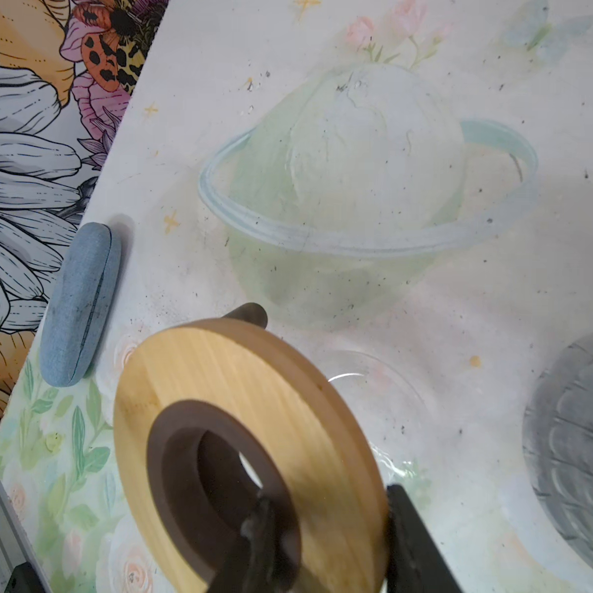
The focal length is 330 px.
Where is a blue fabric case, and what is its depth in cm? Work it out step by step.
Position in the image: (79, 304)
Edge pixels: (54, 386), (105, 225)
Apparent size = sqrt((105 - 54)^2 + (386 - 225)^2) = 169 px
Real size: about 15.8 cm
Distance = focal length * real size / apparent size = 330 * 15.8 / 169 = 30.9 cm
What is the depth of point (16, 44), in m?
0.343
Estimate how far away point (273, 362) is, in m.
0.080
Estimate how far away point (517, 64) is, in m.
0.203
